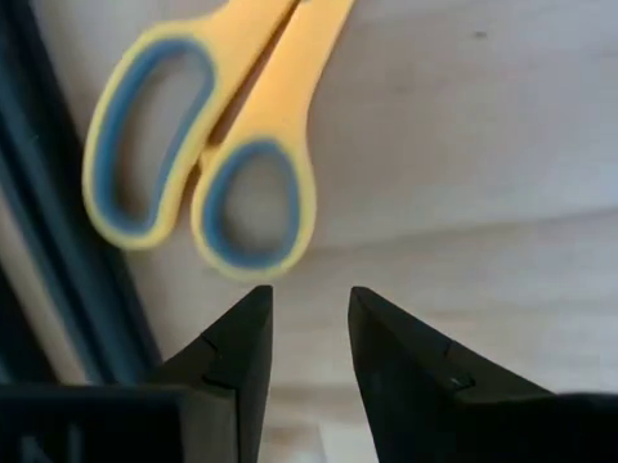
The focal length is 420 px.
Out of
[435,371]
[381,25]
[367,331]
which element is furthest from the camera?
[381,25]

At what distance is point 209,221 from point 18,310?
9.8cm

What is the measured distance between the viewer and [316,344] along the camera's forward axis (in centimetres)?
15.4

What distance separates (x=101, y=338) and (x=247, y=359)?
0.10 meters

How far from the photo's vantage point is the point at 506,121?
118mm

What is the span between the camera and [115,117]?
0.12m

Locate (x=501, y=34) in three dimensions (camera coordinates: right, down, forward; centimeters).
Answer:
(4.8, -5.0, 11.0)

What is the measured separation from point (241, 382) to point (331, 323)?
90 mm

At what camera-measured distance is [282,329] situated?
15.3 cm

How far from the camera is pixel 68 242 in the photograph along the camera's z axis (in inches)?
5.07

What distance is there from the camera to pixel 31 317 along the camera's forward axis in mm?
162

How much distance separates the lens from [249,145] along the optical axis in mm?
120

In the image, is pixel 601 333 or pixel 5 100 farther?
pixel 601 333

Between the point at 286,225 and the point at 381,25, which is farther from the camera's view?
the point at 286,225

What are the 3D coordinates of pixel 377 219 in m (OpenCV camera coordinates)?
(0.021, -0.004, 0.132)

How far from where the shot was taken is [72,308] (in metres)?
0.14

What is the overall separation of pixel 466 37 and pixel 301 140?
0.163 feet

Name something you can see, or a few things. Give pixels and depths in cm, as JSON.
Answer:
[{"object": "yellow-handled scissors", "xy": [205, 166], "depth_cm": 12.6}]
